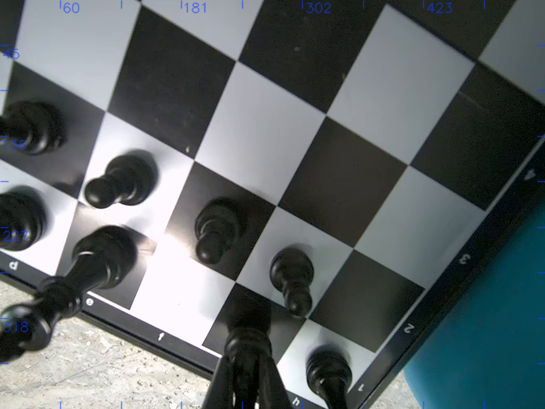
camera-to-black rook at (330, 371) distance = 108 millimeters
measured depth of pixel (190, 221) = 96 millimeters
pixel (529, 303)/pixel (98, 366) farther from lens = pixel (98, 366)
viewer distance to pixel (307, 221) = 98 millimeters
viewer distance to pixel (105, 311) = 103 millimeters
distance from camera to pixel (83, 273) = 80 millimeters
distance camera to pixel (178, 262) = 100 millimeters
